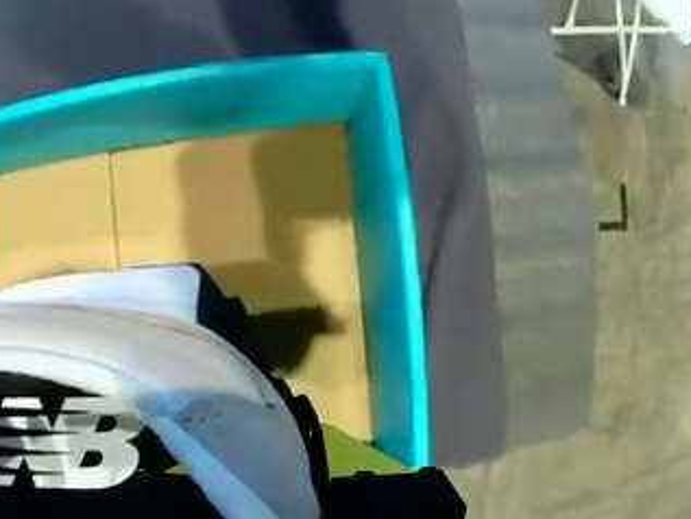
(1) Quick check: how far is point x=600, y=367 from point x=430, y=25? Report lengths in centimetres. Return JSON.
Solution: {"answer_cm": 131.3}
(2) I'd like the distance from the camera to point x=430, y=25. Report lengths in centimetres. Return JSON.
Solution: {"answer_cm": 40.2}
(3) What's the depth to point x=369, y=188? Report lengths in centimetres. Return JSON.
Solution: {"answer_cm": 32.9}
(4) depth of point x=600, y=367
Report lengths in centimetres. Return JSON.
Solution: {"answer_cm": 131.3}
